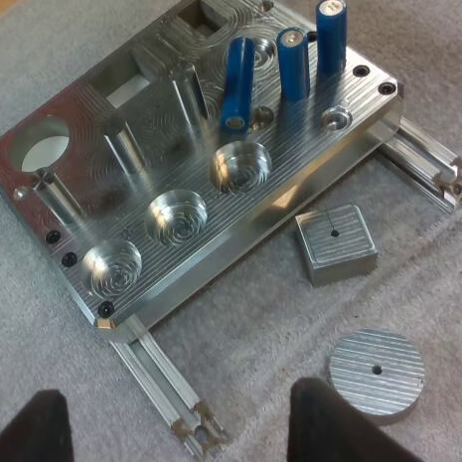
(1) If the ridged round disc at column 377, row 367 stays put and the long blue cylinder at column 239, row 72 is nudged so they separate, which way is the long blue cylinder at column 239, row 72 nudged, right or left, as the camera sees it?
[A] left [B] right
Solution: A
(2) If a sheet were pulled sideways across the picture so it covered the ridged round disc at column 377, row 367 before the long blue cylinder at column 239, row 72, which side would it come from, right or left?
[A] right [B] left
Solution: A
